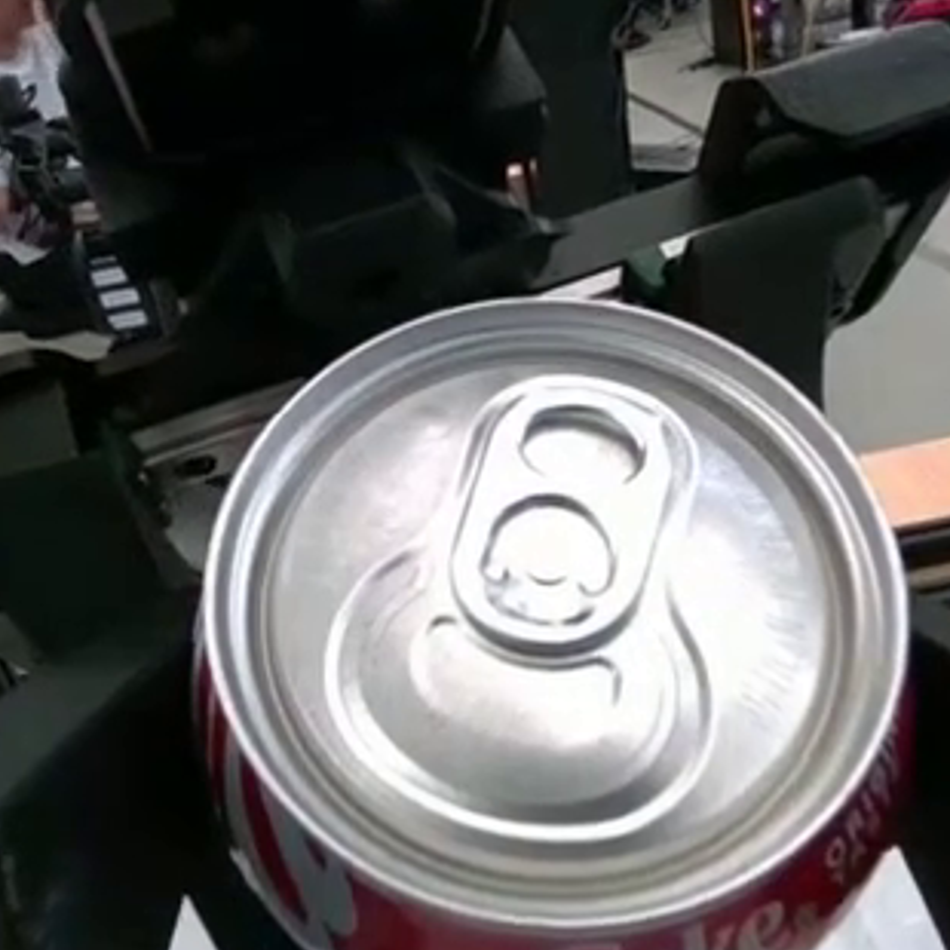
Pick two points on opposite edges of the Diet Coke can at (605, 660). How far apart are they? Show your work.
Actual span ≈ 5.7 cm
Endpoints: (199, 669), (904, 655)
Span in the image = sqrt((904 - 199)^2 + (669 - 655)^2) = 705 px
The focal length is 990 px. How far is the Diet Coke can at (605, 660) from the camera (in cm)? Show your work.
Depth = focal length * actual span / span in the image = 990 * 5.7 / 705 = 8.0 cm
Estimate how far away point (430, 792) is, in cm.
7.5
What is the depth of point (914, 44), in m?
0.145
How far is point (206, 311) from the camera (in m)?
0.127
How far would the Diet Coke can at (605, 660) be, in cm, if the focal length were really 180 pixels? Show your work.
Depth = focal length * actual span / span in the image = 180 * 5.7 / 705 = 1.5 cm
